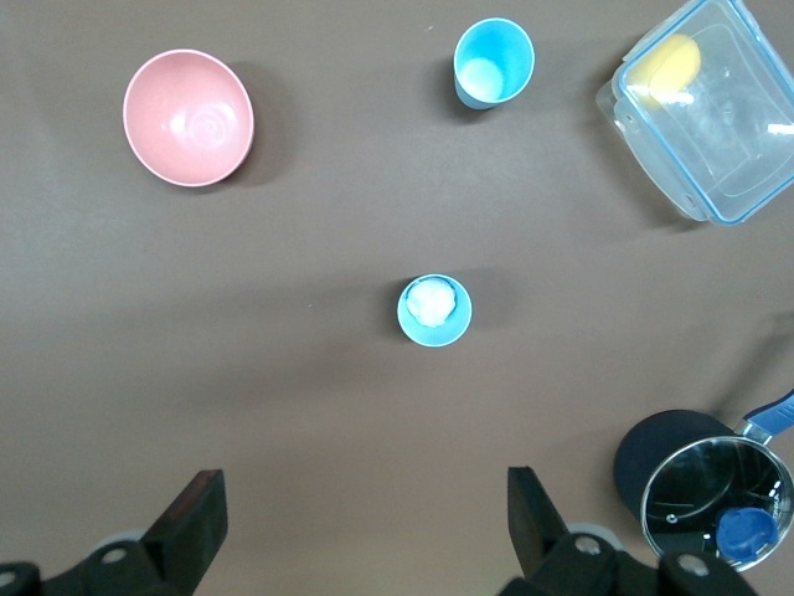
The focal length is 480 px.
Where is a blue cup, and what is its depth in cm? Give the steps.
Pixel: (494, 52)
Opposite edges: (454, 63), (534, 63)
Size in the image = 534 − 454 = 80 px
Physical size ≈ 8.2 cm
Distance = focal length × physical size ÷ size in the image = 480 × 8.2 ÷ 80 = 49.2 cm
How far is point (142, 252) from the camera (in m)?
0.57
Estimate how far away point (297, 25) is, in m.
0.53
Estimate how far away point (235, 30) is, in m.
0.53
